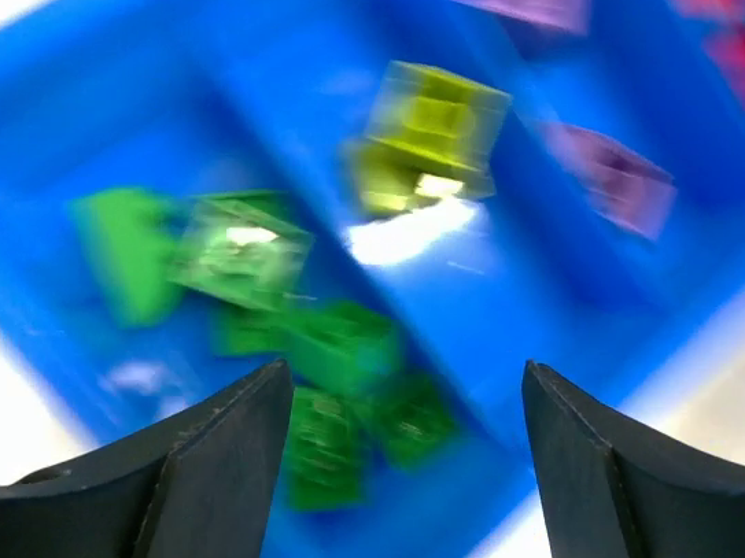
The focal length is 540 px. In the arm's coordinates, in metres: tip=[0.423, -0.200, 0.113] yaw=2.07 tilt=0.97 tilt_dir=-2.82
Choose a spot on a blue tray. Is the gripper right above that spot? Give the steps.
Blue tray: pixel (181, 88)
Where the gripper would land: (372, 369)
Gap right in the picture ≈ -0.073 m
Gap up in the picture ≈ 0.110 m
Picture right, in the arm's axes = (cos(yaw), sin(yaw)) = (cos(2.07), sin(2.07)) = (-0.479, 0.878)
Picture up, in the arm's axes = (-sin(yaw), cos(yaw)) = (-0.878, -0.479)
Move = gap right · picture right + gap up · picture up = -0.073 · (-0.479, 0.878) + 0.110 · (-0.878, -0.479) = (-0.062, -0.117) m
New position = tip + move = (0.423, -0.200) + (-0.062, -0.117) = (0.361, -0.317) m
Distance to move = √((-0.062)² + (-0.117)²) = 0.132 m
Lined up (within 0.02 m)? 0.132 ≥ 0.02, so no
